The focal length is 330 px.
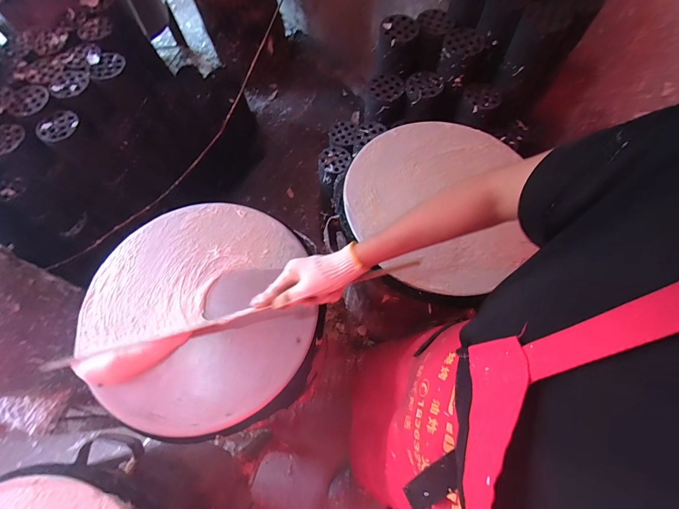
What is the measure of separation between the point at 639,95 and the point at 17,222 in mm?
1788

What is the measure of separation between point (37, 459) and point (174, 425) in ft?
3.836

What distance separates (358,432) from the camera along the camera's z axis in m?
0.709

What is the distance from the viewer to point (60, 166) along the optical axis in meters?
0.899

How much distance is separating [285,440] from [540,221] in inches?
45.86

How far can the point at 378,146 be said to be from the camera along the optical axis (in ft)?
2.234

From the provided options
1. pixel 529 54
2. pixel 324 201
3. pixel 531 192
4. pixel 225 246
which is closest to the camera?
pixel 531 192

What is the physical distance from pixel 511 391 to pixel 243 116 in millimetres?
1628

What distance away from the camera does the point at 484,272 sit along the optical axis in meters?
0.547

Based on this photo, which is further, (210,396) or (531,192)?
(210,396)

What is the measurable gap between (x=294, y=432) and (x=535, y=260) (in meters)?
1.133

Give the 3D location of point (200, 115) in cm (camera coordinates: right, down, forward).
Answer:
(-49.4, -49.2, 118.6)

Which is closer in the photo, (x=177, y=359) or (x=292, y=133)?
(x=177, y=359)

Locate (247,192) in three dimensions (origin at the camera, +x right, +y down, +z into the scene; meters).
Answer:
(-0.428, -0.288, 1.557)

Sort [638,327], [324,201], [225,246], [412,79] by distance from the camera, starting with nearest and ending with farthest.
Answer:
1. [638,327]
2. [225,246]
3. [412,79]
4. [324,201]

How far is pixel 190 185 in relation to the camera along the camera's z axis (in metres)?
1.393

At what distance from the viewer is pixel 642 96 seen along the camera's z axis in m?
0.963

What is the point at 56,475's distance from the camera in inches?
17.82

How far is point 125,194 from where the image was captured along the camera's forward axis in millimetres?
1027

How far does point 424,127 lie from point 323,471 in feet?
3.762

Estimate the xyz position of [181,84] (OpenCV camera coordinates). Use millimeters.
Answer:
(-540, -583, 1144)

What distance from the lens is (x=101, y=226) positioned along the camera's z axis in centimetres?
105.3

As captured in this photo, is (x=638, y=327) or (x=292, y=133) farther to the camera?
(x=292, y=133)
